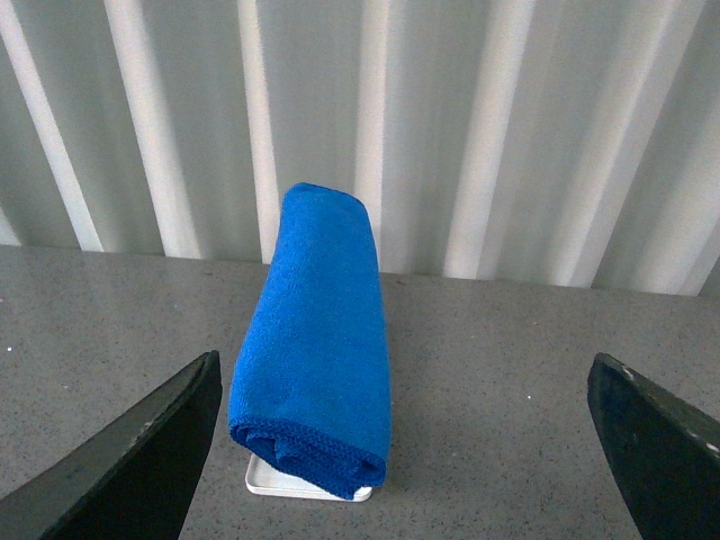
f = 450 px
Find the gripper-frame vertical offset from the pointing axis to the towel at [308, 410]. Down: 0.132 metres
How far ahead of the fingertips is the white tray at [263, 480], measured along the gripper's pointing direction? 0.160 metres
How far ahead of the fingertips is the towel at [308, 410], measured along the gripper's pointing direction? 0.113 metres
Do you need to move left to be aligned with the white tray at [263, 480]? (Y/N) Y
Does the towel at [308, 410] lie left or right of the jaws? Left
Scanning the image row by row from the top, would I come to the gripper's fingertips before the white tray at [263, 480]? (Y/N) Y
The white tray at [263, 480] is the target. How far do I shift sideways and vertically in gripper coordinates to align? Left: 0.088 metres, down: 0.265 metres
